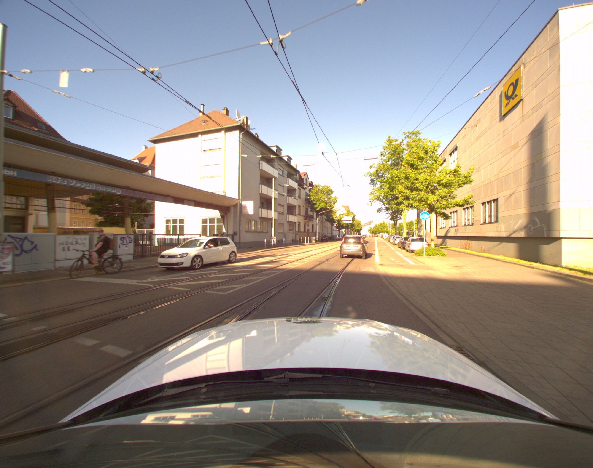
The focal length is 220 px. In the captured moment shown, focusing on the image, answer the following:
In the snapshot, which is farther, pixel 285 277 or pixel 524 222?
pixel 524 222

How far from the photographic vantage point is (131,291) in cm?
583

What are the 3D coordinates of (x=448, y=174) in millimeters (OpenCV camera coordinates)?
(11019, -4277, 16518)

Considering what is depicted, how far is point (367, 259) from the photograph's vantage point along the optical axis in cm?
1368

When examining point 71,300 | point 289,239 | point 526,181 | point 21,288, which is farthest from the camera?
point 289,239

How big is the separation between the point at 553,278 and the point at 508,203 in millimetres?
8232

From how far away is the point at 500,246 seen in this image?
1526cm

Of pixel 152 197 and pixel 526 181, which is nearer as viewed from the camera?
pixel 526 181

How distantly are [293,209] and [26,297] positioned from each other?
3452 cm

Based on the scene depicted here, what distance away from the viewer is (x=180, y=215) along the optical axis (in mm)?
25179

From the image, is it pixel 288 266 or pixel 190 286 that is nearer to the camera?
pixel 190 286

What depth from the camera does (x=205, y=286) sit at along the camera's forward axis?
6.35 meters

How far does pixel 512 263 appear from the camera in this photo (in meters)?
11.3

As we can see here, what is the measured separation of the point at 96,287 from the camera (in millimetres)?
6247

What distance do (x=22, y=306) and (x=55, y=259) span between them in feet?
22.7

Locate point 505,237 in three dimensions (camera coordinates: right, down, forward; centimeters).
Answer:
(1350, 28, 1460)

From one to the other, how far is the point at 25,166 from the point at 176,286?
32.7ft

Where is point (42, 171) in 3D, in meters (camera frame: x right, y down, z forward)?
(-11.52, -2.68, 9.91)

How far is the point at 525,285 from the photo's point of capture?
690 cm

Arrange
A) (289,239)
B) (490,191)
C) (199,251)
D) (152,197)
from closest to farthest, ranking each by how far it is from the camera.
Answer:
(199,251), (152,197), (490,191), (289,239)

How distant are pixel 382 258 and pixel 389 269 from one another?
4.94 m

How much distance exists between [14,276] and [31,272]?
675 mm

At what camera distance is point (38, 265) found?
8979mm
